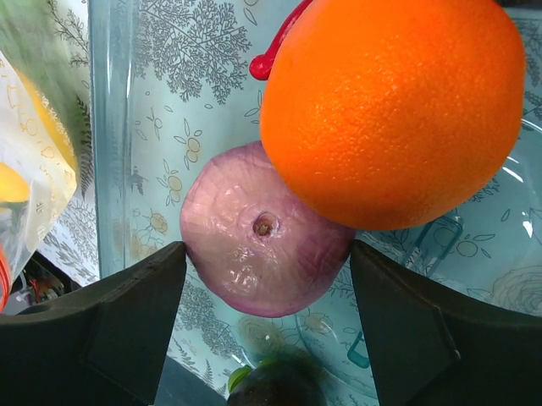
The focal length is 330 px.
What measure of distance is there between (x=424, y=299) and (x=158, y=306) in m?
0.083

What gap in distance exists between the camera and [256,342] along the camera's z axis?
0.823ft

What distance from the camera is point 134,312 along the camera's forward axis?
93mm

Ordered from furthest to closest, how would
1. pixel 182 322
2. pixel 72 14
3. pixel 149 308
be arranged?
1. pixel 182 322
2. pixel 72 14
3. pixel 149 308

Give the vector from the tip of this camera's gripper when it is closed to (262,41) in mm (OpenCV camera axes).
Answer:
(-3, -99, 11)

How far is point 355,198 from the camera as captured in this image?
88 mm

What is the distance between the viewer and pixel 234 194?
13.1 cm

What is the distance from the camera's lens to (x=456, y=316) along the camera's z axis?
0.224 ft

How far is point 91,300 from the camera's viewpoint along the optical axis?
0.268 ft

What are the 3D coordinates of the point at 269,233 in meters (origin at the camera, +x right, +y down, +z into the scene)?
(-0.001, 0.010, 0.128)

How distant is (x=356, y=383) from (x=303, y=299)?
0.386 feet

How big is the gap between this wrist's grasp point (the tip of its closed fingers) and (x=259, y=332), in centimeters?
12.1

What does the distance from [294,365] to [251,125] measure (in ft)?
0.526

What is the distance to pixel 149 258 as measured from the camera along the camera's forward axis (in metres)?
0.121

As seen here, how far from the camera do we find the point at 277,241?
127 mm

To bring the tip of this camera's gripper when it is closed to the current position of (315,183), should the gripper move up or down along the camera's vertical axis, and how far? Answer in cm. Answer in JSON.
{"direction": "up", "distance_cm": 2.6}

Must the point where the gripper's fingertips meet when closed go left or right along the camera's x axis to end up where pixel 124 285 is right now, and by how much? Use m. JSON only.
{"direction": "left", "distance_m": 0.040}

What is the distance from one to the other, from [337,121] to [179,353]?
30.6 centimetres

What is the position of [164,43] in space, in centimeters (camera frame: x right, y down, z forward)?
(-6.1, -9.4, 19.0)

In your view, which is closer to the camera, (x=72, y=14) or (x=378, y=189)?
(x=378, y=189)

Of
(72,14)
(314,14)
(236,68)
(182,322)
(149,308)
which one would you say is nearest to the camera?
(314,14)

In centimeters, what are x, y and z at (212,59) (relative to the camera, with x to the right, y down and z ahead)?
(-3.2, -7.9, 17.8)

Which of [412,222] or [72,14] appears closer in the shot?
[412,222]

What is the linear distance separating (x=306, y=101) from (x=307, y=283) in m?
0.076

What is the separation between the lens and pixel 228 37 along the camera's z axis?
0.169m

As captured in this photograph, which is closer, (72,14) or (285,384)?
(285,384)

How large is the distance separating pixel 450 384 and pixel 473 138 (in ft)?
0.175
